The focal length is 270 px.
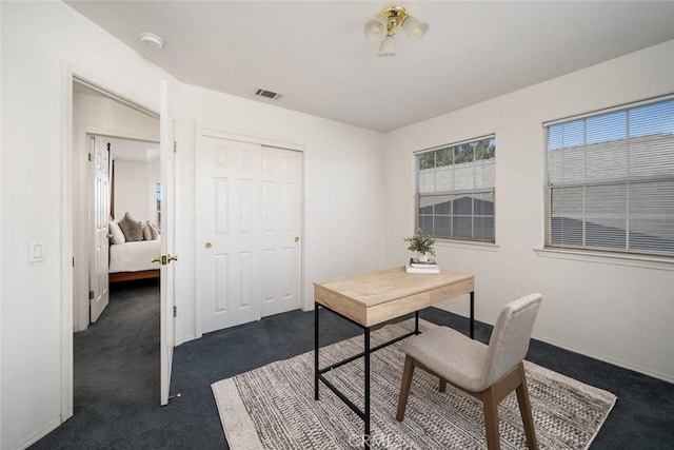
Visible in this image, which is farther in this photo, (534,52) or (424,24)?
(534,52)

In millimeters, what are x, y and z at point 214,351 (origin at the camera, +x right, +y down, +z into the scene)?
(-1130, 1164, 2479)

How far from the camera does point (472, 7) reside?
1.65m

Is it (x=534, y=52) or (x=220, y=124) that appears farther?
(x=220, y=124)

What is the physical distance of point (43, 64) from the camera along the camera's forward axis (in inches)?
59.9

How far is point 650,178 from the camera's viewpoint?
2.12 m

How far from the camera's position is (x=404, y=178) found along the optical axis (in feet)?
13.1

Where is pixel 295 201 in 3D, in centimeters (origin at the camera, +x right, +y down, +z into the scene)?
(-54, -30, 347)

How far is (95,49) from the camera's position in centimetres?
181

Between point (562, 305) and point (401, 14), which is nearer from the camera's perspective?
point (401, 14)

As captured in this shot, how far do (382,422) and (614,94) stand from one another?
3070 millimetres

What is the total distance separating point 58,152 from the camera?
1.60 metres

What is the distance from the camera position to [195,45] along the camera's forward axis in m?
2.04

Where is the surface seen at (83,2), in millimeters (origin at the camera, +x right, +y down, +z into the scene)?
(-1533, -1345, 1628)

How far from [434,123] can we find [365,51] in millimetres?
1782

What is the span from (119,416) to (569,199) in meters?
3.92

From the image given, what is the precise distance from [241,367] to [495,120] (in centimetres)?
348

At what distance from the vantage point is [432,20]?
1.76m

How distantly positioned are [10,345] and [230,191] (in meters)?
1.91

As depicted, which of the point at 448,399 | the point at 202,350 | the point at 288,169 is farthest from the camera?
the point at 288,169

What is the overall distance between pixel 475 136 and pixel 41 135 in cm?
368

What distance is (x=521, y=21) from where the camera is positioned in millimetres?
1770

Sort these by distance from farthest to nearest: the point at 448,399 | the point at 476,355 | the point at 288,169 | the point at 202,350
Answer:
1. the point at 288,169
2. the point at 202,350
3. the point at 448,399
4. the point at 476,355
